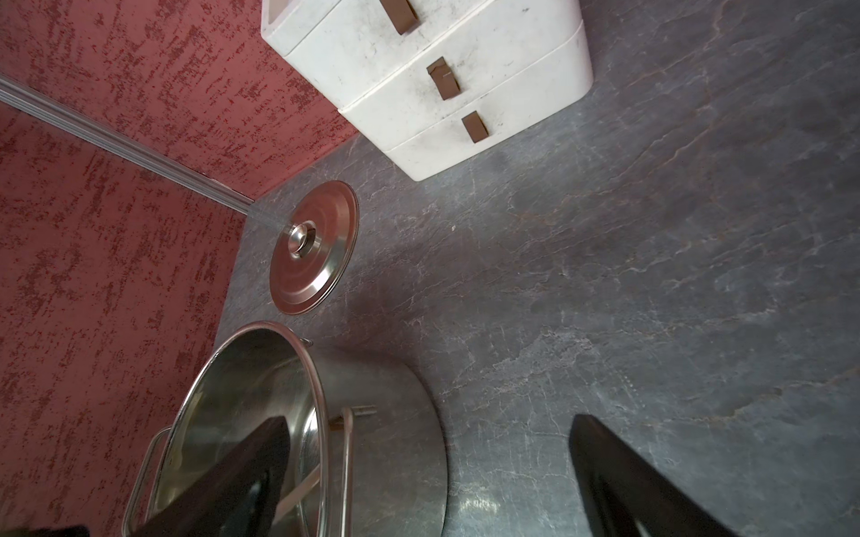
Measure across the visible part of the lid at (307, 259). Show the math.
True size ≈ 26.0 cm
Edges: (283, 312), (344, 183)
Apparent size = √((344 − 283)² + (312 − 183)²) = 143 px
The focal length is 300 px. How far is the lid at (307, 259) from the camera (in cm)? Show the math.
Distance = focal length × true size ÷ apparent size = 300 × 26.0 ÷ 143 = 54.5 cm
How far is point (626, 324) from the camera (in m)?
0.27
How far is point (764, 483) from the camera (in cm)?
19.6
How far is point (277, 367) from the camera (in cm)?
36.4
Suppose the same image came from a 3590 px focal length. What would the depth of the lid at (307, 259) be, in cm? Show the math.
Distance = focal length × true size ÷ apparent size = 3590 × 26.0 ÷ 143 = 652.7 cm
